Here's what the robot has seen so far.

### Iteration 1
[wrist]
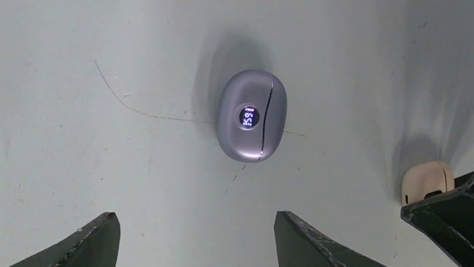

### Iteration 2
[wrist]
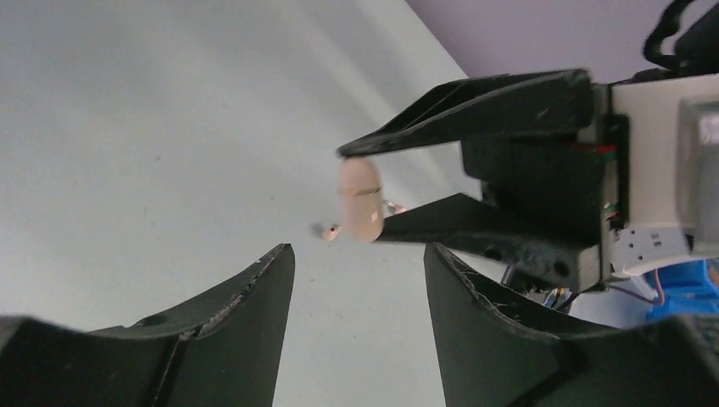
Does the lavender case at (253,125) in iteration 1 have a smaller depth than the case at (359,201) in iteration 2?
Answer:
no
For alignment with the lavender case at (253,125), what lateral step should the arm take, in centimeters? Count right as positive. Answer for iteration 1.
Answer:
+3.7
